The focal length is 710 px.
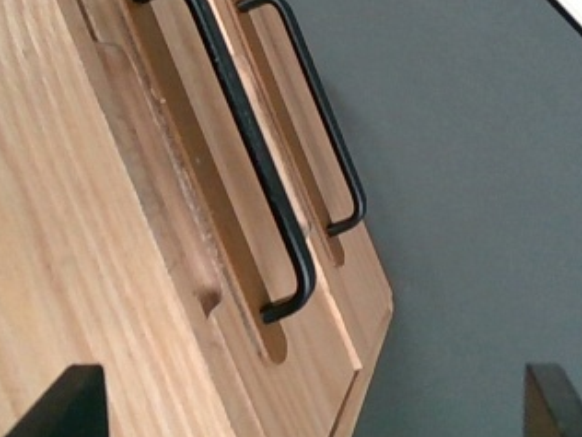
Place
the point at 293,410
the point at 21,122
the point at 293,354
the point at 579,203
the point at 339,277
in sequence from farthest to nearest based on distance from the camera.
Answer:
the point at 579,203, the point at 339,277, the point at 293,354, the point at 293,410, the point at 21,122

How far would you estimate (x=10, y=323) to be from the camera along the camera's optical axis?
308mm

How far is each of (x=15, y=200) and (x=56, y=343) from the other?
6.1 centimetres

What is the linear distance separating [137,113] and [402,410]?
430 millimetres

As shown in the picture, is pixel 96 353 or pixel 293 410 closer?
pixel 96 353

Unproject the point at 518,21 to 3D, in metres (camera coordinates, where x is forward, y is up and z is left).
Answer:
(0.535, 0.155, -0.180)

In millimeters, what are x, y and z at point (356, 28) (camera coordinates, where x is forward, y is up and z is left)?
(569, 156, -54)

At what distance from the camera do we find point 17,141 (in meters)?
0.288

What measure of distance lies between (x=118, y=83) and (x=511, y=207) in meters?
0.378

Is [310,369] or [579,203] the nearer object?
[310,369]

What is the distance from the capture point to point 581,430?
113 mm

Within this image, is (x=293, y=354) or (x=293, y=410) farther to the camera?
(x=293, y=354)

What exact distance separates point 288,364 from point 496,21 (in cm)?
33.3

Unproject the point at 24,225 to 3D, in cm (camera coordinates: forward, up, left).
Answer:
(29.6, -0.2, 10.6)

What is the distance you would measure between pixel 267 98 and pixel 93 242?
0.199 meters

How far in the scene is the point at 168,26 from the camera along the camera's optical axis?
1.148 ft

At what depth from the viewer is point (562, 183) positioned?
0.557 meters

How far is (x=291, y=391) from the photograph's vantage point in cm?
35.1

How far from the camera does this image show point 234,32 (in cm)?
44.4

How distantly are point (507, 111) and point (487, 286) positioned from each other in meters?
0.148

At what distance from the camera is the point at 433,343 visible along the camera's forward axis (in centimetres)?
61.7

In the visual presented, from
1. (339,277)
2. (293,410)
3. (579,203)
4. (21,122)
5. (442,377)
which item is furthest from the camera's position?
(442,377)

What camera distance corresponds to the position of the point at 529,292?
0.585 m
